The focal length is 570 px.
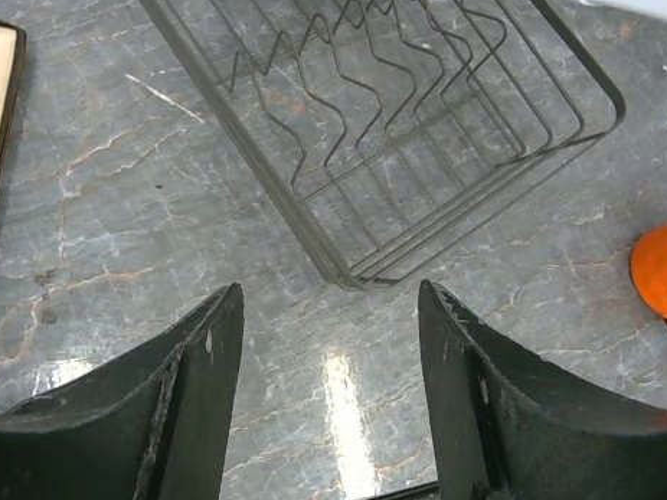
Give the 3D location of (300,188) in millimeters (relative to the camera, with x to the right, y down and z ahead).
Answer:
(-25, -48, 435)

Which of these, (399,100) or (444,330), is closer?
(444,330)

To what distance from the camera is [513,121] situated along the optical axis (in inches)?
19.70

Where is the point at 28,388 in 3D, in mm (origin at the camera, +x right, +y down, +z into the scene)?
(-194, 88, 360)

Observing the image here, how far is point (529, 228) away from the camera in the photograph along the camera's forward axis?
48.0cm

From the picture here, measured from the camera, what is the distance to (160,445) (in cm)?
8.1

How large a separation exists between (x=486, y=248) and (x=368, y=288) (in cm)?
11.3

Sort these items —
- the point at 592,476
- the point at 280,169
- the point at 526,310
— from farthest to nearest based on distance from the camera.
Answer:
the point at 526,310
the point at 280,169
the point at 592,476

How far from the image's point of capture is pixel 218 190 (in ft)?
1.372

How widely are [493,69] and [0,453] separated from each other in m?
0.525

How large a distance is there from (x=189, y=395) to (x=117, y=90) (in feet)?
1.232

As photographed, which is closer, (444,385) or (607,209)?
(444,385)

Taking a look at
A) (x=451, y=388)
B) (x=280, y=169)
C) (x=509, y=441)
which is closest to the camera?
(x=509, y=441)

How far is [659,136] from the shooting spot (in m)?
0.541

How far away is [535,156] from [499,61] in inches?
3.79

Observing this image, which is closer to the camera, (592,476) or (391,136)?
(592,476)

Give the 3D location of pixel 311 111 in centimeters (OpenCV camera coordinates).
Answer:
(-1.7, -11.2, 45.1)

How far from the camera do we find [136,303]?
15.24 inches

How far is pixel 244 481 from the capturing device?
15.02 inches

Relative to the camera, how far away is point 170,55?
431mm

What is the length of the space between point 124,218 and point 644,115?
19.15 inches

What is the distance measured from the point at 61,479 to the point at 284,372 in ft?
1.170

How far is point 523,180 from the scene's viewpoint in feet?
1.613
